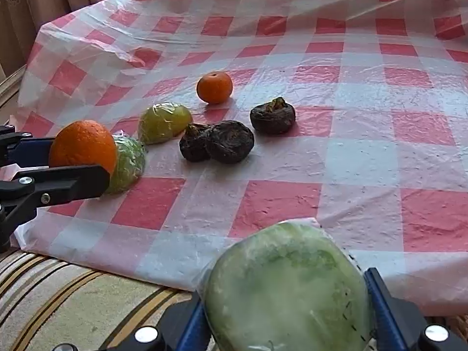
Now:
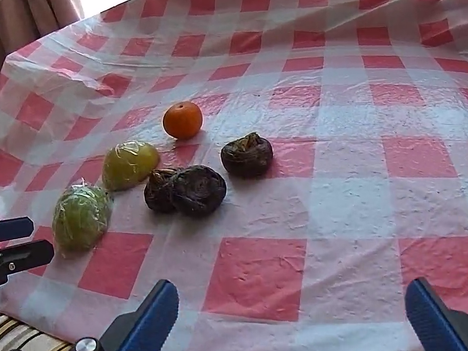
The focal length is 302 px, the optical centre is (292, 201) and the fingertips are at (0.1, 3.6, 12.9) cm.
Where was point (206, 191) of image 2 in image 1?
[237, 141]
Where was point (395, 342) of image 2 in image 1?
[394, 267]
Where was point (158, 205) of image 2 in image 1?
[191, 154]
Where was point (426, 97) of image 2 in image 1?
[434, 81]
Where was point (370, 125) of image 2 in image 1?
[382, 100]
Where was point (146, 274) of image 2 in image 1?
[178, 209]
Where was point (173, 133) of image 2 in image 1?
[205, 98]
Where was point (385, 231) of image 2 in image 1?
[389, 181]
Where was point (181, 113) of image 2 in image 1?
[214, 80]
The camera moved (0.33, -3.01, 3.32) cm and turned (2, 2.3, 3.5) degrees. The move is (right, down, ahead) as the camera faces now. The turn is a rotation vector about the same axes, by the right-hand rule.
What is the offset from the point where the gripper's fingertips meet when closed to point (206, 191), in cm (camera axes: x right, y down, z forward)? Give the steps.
Match in image 1: (237, 141)
Lens distortion: small
Corrected for the turn = (237, 141) rotated by (-2, -2.3, -3.5) degrees = (221, 155)
Parallax in y = 155 - 191 = -36 px
Pixels from centre = 155 - 201 = -46 px
Depth = (focal length × move down - pixels from centre × move ahead) / parallax = (302 × (-3.01) - (-46) × 3.32) / (-36) = (-909.02 - (-152.72)) / (-36) = -756.3 / (-36) = 21.0 cm
Right of the camera ≈ -6.2 cm
Down from the camera ≈ -0.7 cm
From the fingertips = (right, down, depth) - fingertips = (-6.2, -0.7, 21.0) - (0.1, 3.6, 12.9) = (-6.3, -4.3, 8.1) cm
Would closing now pinch that exact spot? no
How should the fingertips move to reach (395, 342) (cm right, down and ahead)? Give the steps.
Match in image 1: (394, 267)
Lens distortion: too large to triangulate
Depth ≈ 13.2 cm
Right of the camera ≈ 5.1 cm
Down from the camera ≈ 7.0 cm
From the fingertips = (right, down, depth) - fingertips = (5.1, 7.0, 13.2) - (0.1, 3.6, 12.9) = (5.0, 3.4, 0.3) cm
Would closing now pinch that exact spot? no
